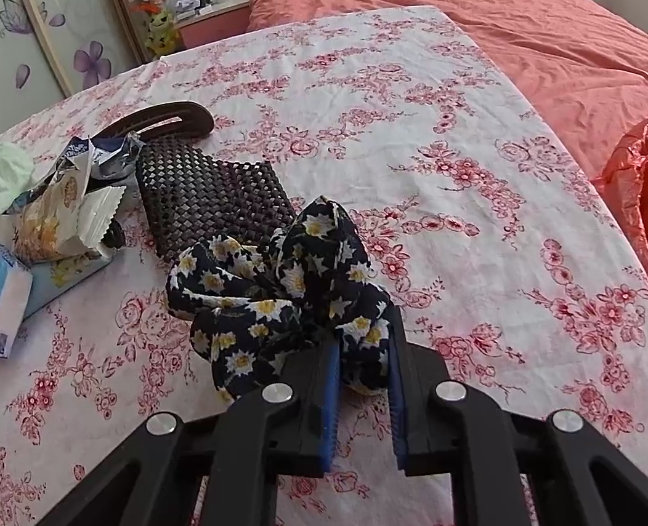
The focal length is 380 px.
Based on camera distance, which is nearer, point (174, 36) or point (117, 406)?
point (117, 406)

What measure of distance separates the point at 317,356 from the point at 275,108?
0.660ft

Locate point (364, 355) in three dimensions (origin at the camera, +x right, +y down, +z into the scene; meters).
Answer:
(0.011, 0.025, 0.101)

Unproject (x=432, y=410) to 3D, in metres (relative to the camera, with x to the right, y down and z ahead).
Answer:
(0.022, 0.032, 0.074)

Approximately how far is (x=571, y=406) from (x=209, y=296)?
0.410ft

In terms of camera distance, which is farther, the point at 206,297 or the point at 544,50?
the point at 544,50

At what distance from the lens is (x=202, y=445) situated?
2.77 inches

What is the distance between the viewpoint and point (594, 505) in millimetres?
41

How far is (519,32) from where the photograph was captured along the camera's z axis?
833 mm

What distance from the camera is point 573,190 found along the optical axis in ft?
0.511

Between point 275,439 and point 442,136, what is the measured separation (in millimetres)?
182

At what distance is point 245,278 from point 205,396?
0.051m

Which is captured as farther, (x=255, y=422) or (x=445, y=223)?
(x=445, y=223)

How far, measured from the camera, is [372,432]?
0.116 m

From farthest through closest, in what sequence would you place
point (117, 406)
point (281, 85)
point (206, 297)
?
1. point (281, 85)
2. point (117, 406)
3. point (206, 297)

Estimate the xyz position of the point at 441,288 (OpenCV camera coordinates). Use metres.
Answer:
(0.045, 0.010, 0.142)

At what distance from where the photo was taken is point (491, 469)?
54 millimetres

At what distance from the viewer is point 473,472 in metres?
0.054

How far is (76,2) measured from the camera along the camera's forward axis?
1.231 meters

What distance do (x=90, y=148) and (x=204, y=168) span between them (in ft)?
0.217

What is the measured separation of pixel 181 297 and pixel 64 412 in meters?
0.102

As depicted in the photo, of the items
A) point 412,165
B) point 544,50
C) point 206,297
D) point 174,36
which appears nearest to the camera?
point 206,297

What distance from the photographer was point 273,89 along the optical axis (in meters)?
0.264
